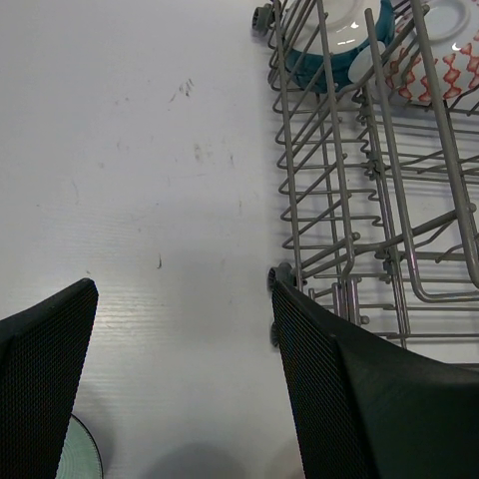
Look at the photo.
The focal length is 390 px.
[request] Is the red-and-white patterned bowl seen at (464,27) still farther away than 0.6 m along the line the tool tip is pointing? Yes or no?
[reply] No.
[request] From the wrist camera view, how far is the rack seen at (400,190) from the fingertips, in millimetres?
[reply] Around 152 mm.
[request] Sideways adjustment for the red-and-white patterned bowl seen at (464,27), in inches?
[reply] 10.4 in to the right.
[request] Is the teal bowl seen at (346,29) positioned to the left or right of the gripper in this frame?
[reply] Right.
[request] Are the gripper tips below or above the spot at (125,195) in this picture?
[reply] Below.
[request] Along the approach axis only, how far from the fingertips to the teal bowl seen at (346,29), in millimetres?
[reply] Around 304 mm.
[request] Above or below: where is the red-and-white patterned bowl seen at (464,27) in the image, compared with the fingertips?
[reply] Above.
